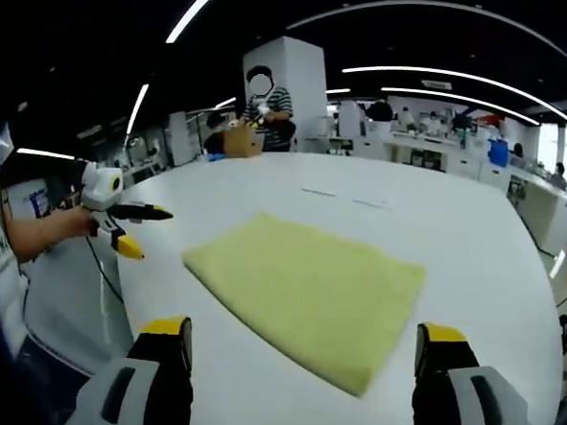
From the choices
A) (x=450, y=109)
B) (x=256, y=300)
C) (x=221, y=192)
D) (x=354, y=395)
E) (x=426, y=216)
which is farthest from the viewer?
(x=450, y=109)

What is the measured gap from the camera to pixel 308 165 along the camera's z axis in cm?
94.3

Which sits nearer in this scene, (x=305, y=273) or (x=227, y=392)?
(x=227, y=392)

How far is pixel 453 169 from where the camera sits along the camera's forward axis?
1585 mm

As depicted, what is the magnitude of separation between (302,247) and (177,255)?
25.0 cm

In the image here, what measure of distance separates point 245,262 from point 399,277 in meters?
0.232

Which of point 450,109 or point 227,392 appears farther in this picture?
point 450,109

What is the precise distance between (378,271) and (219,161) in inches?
55.37

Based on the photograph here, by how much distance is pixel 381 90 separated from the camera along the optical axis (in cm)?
471.0

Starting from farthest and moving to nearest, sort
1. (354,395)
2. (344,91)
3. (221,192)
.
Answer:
(344,91) > (221,192) > (354,395)

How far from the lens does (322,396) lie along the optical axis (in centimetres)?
12.1

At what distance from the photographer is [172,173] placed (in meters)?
1.415

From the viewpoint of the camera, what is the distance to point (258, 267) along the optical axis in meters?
0.300

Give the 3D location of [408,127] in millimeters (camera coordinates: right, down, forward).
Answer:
(3364, -2456, 4505)

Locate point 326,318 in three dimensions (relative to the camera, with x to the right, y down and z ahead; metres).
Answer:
(0.047, 0.117, 0.201)

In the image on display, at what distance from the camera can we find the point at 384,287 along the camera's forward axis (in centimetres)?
21.9

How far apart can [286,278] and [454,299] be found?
0.238 meters

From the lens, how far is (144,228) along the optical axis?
0.520 metres

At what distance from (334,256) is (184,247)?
30.3 cm

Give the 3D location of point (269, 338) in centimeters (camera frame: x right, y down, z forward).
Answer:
(-1.8, 13.5, 19.0)

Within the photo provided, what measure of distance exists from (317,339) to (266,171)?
2.714 ft

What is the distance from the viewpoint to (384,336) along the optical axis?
162mm

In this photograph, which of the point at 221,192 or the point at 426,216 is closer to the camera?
the point at 426,216
